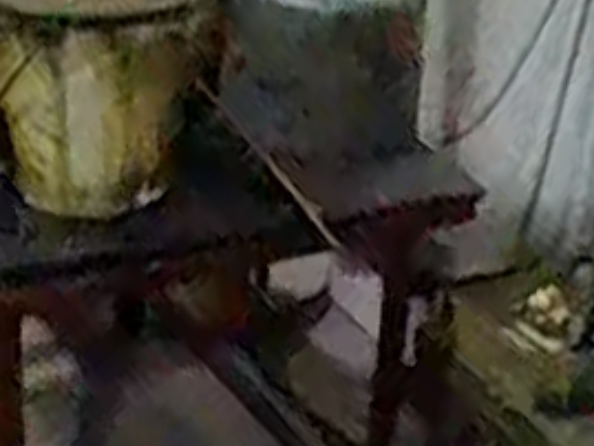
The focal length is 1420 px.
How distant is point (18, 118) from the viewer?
146.0 cm

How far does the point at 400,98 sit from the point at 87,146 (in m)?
0.418

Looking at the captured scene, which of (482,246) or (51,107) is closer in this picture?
(51,107)

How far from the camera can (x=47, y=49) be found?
4.628ft

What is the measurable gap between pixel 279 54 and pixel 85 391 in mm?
575

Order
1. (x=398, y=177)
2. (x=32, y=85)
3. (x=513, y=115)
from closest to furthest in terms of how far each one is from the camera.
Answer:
(x=32, y=85) < (x=398, y=177) < (x=513, y=115)

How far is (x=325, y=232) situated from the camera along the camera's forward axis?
175.1 cm

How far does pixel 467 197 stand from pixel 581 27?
22.41 inches

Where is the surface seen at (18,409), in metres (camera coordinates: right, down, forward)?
(-0.353, 0.237, 1.781)

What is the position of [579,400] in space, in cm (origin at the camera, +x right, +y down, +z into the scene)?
(32.9, 20.8, 169.3)

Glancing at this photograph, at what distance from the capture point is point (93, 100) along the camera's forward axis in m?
1.485

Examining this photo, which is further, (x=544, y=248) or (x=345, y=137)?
(x=544, y=248)

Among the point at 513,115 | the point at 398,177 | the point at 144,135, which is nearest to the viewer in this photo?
the point at 144,135

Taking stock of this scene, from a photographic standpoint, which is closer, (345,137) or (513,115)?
(345,137)

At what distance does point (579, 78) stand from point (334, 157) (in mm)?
732

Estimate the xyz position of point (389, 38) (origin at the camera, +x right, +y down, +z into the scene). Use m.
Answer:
(0.106, -0.213, 1.670)

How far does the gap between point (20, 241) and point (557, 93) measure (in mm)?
1033

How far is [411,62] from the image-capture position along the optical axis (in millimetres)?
1709

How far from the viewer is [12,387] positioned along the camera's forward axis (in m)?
1.769

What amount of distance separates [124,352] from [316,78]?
48.7cm

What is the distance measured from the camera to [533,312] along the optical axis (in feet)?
5.795

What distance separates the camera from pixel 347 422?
2139 millimetres

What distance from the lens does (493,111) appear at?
2.319 metres
